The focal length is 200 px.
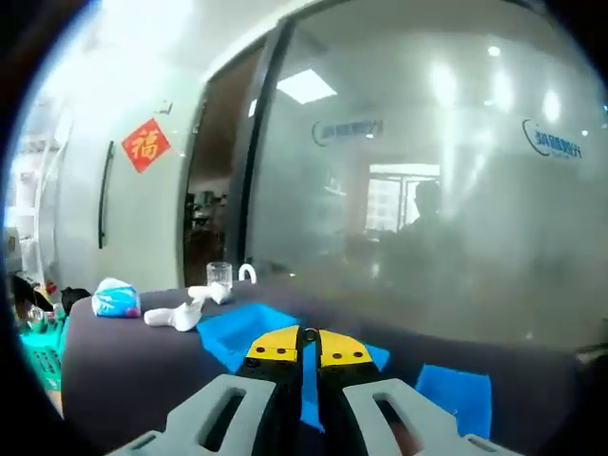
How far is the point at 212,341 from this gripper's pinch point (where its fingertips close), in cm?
24.9

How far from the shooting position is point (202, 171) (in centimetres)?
118.3

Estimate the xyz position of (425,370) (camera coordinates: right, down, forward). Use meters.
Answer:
(0.162, 0.198, 0.213)

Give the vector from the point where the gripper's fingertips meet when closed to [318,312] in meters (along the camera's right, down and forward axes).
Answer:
(0.001, 0.155, 0.394)

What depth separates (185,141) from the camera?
1236mm

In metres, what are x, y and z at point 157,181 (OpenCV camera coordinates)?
(-1.184, -0.400, 1.140)

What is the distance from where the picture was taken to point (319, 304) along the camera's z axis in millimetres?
572

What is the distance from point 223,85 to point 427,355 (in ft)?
5.926

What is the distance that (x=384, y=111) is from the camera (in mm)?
458

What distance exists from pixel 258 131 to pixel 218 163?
472mm

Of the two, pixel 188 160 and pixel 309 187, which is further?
pixel 188 160

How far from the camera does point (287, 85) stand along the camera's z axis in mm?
667

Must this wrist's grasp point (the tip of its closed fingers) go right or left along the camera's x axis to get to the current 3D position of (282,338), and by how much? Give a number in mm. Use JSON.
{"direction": "left", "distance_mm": 27}

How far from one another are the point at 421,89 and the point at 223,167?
3.347 ft

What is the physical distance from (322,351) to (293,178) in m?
0.624

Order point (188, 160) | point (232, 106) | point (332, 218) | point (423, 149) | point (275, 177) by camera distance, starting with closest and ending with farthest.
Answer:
1. point (423, 149)
2. point (332, 218)
3. point (275, 177)
4. point (232, 106)
5. point (188, 160)

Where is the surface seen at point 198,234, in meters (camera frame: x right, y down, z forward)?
(-0.855, -0.006, 1.309)

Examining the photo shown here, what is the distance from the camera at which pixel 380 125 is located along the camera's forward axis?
0.469 m

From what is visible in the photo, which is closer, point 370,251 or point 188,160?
point 370,251

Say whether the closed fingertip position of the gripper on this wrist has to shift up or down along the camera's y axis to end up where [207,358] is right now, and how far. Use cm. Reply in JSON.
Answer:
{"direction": "down", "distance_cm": 15.6}

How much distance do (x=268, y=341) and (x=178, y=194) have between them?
163.1 cm

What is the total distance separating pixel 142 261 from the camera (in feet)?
3.664

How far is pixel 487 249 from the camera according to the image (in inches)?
12.95

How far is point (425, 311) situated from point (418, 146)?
406 millimetres

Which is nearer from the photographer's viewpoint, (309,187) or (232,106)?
(309,187)

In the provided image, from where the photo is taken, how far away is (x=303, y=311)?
0.518 metres

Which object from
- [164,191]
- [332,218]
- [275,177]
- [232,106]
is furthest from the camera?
[164,191]
